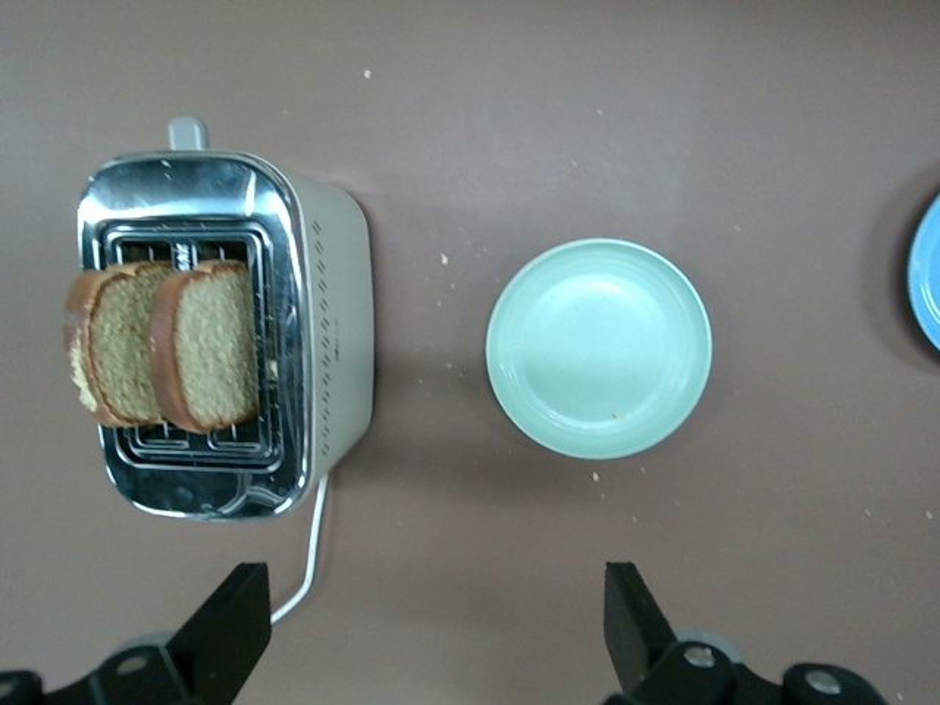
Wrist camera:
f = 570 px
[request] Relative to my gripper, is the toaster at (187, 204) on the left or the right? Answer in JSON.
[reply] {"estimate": "left"}
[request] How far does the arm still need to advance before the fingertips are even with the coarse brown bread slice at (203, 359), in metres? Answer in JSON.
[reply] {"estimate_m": 0.188}
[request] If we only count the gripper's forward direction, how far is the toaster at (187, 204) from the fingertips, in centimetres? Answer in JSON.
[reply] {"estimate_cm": 20.3}
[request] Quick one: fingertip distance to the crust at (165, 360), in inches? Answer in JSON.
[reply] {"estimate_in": 9.5}
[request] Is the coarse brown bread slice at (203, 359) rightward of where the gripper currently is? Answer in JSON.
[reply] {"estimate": false}
